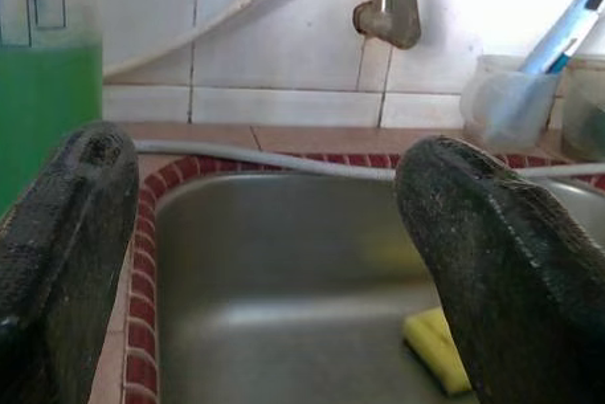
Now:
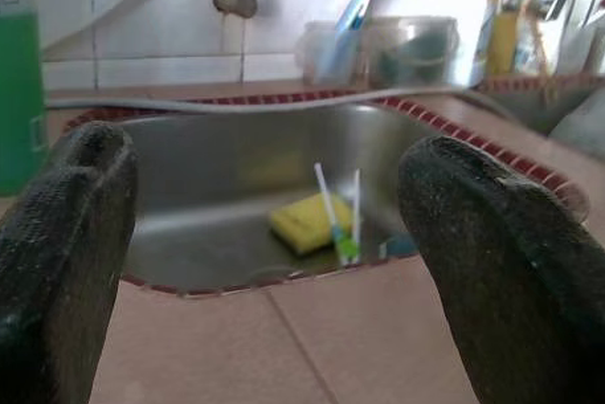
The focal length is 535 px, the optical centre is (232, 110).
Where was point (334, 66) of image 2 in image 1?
[515, 121]
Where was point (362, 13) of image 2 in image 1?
[571, 51]
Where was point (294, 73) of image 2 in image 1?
[455, 121]
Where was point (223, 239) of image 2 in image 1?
[338, 346]
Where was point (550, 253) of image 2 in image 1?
on the gripper
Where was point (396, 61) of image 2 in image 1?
out of view
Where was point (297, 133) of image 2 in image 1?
hidden
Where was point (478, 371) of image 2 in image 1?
on the gripper
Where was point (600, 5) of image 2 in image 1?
out of view
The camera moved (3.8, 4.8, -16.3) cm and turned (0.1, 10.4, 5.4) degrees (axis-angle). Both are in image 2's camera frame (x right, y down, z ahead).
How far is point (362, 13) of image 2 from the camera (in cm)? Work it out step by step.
Match in image 1: (571, 51)
Lens distortion: small
With the camera's turn undone = (571, 51) rotated by (-0.1, -10.4, -5.4) degrees = (442, 33)
Disparity in x = 442 - 362 = 80 px
Pixels from centre = 442 - 232 = 210 px
Depth = (focal length * move right - pixels from centre * move ahead) / disparity = (535 * 3.8 - 210 * (-16.3)) / 80 = (2033 - (-3423)) / 80 = 5456 / 80 = 68.2 cm
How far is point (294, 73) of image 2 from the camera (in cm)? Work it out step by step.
Match in image 1: (455, 121)
Lens distortion: small
With the camera's turn undone = (455, 121) rotated by (-0.1, -10.4, -5.4) degrees = (348, 106)
Disparity in x = 348 - 294 = 54 px
Pixels from centre = 348 - 232 = 116 px
Depth = (focal length * move right - pixels from centre * move ahead) / disparity = (535 * 3.8 - 116 * (-16.3)) / 54 = (2033 - (-1890.8)) / 54 = 3923.8 / 54 = 72.7 cm
